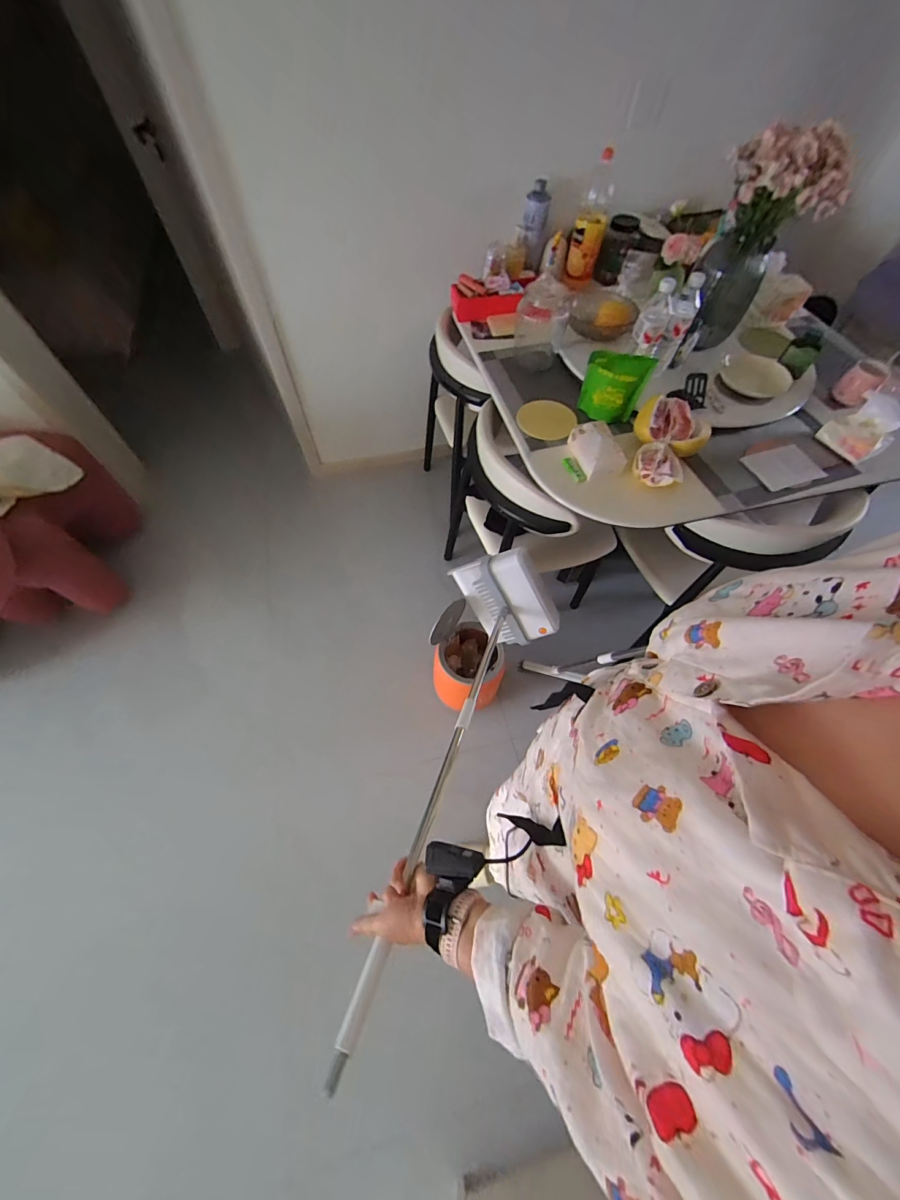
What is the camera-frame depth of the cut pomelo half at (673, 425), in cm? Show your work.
Opposite edges: (637, 413), (709, 438)
True span parallel to the image plane ~ 18.1 cm
Span in pixels = sqrt((709 - 637)**2 + (438 - 413)**2) = 76 px
Focal length ~ 400 px
Distance from the camera = focal length * true span / span in pixels = 400 * 18.1 / 76 = 95.3 cm
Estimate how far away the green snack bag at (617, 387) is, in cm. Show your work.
Opposite edges: (627, 352), (606, 424)
True span parallel to the image plane ~ 18.4 cm
Span in pixels = sqrt((627 - 606)**2 + (424 - 352)**2) = 75 px
Distance from the camera = focal length * true span / span in pixels = 400 * 18.4 / 75 = 98.1 cm
